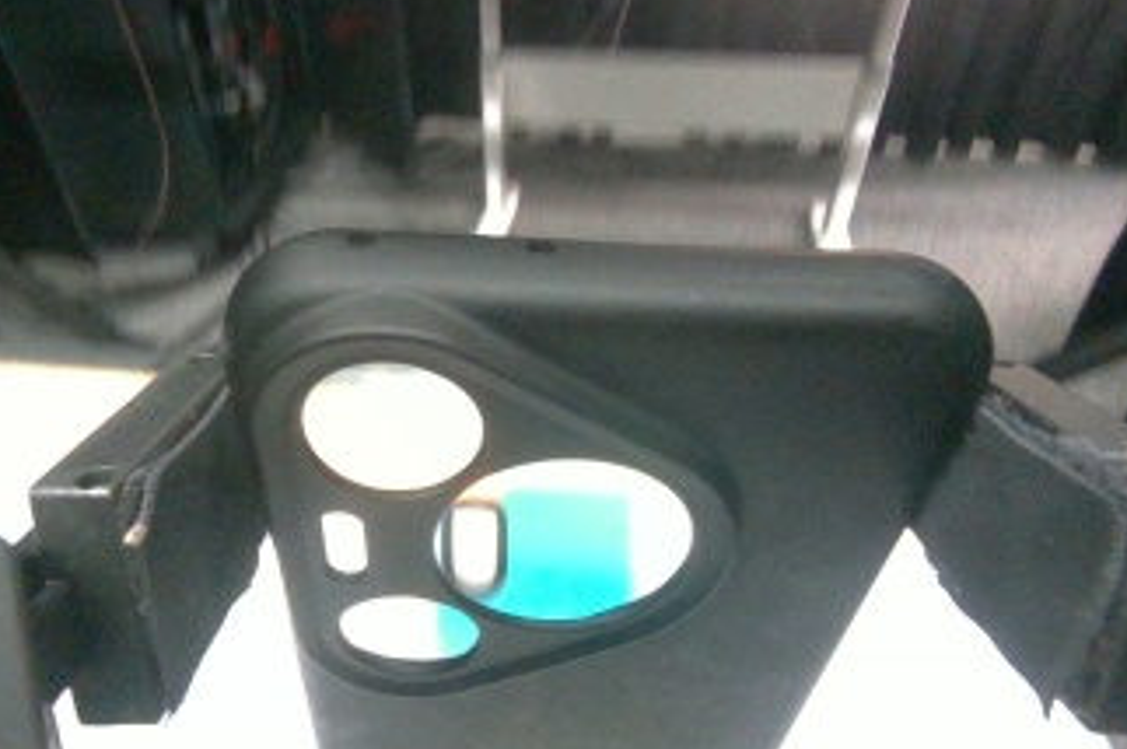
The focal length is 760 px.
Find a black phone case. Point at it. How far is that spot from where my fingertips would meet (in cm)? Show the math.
Where the fingertips would meet: pixel (565, 391), depth ≈ 11.2 cm
Black phone case: pixel (768, 379), depth ≈ 7.5 cm
Forward = object depth − fingertip depth = 7.5 − 11.2 = -3.7 cm
Right of the fingertips ≈ 1.7 cm
Down from the fingertips ≈ -0.4 cm
Straight-line distance = √(forward² + right² + down²) = √((-3.7)² + 1.7² + (-0.4)²) = 4.1 cm
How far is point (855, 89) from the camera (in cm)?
146.6
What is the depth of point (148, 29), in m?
1.259
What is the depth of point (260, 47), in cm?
178.8
